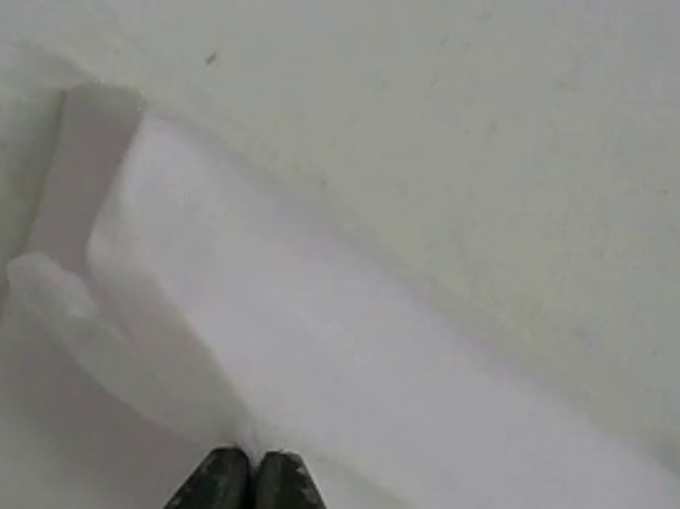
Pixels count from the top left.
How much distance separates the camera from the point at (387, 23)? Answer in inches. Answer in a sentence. Relative to the camera, the point at (387, 23) sits at a depth of 14 inches.
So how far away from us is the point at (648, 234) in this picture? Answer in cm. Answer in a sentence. The depth of the point at (648, 234) is 50 centimeters.
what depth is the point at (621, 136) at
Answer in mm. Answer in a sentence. The camera is separated from the point at (621, 136) by 486 millimeters.
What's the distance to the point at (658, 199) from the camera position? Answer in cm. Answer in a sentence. In this image, the depth of the point at (658, 199) is roughly 51 centimeters.
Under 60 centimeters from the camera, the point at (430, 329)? yes
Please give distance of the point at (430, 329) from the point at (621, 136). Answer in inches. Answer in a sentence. The vector from the point at (430, 329) to the point at (621, 136) has a length of 8 inches.
